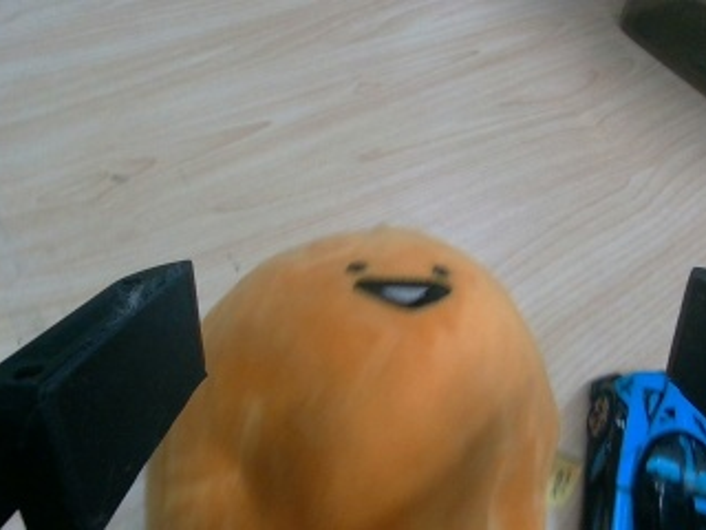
Q: Depth check: is the blue toy car at (662, 464) in front of the surface at (122, 65) from the camera's point of view?
A: yep
Q: Find the distance between the surface at (281, 177) and the camera.
A: It's about 28.5 centimetres away.
Q: Say whether the surface at (177, 49) sits closer to the lens than the surface at (585, 246) does.
A: nope
Q: Is the surface at (640, 270) at a shallower depth than the surface at (62, 69)?
A: yep
Q: What's the range from the camera to the surface at (658, 206)?
A: Close to 28.9 centimetres.
Q: If you stretched a string from the blue toy car at (662, 464) straight to the surface at (585, 246), how long would it be?
A: Straight line: 12.6 centimetres.
